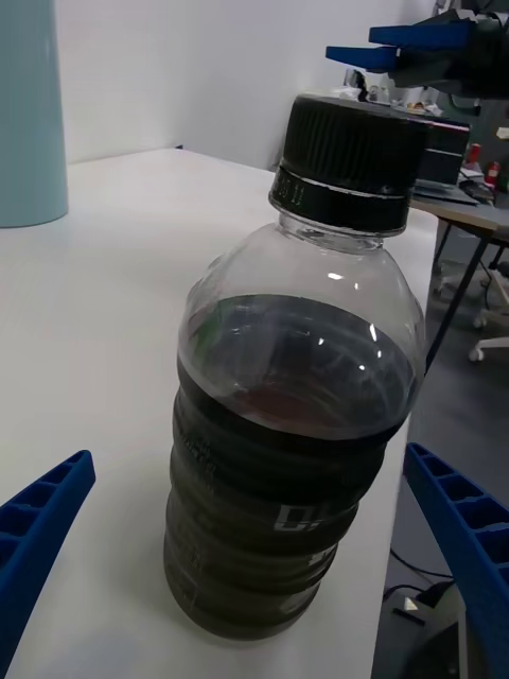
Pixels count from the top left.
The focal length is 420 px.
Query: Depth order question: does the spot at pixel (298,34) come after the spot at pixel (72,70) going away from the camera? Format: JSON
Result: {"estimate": true}
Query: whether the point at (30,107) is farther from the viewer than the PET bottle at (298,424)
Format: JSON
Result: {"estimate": true}
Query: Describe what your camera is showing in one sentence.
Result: A clear plastic bottle with a black cap, partly filled with dark liquid, stands on a white table between two blue gripper fingers, with a cluttered desk in the background.
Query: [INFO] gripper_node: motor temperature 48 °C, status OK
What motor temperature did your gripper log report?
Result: 48 °C
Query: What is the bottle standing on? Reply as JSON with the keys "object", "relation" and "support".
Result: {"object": "bottle", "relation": "on", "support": "white table"}
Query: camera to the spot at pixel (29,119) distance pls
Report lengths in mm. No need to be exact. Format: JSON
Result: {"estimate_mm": 417}
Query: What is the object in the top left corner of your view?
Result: A smooth, pale blue-green cylindrical object
